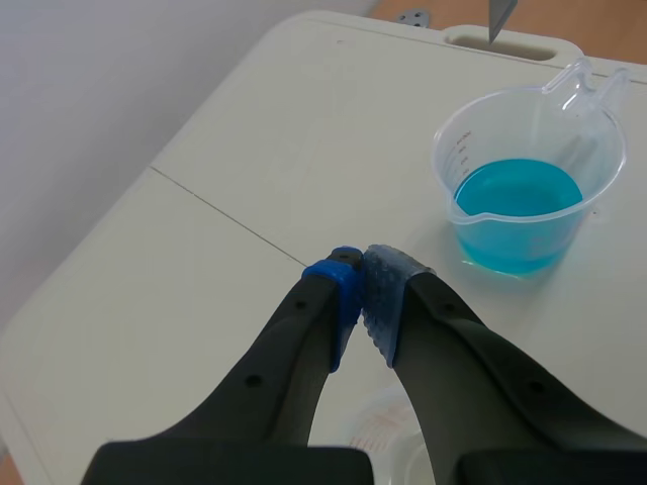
the depth at the point at [333, 341]? -> 106mm.
the depth at the point at [506, 198]? -> 275mm.
the depth at the point at [628, 415]? -> 215mm.
the depth at the point at [303, 251]? -> 338mm.
the depth at the point at [149, 277]? -> 385mm.
